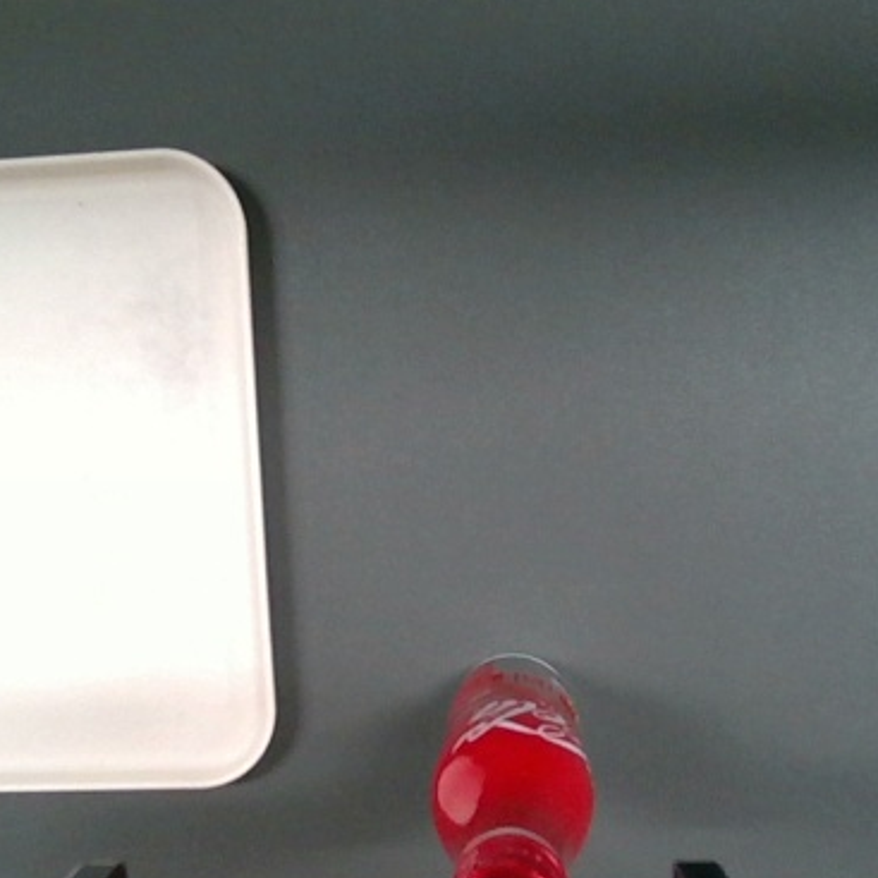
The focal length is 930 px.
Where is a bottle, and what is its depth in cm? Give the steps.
Pixel: (515, 776)
Endpoints: (434, 812), (592, 812)
Size in pixels = 592 - 434 = 158 px
True size ≈ 4.7 cm
Distance from the camera = focal length · true size / size in pixels = 930 · 4.7 / 158 = 27.7 cm
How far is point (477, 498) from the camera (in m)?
0.390
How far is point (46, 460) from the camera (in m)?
0.397
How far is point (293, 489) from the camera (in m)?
0.393
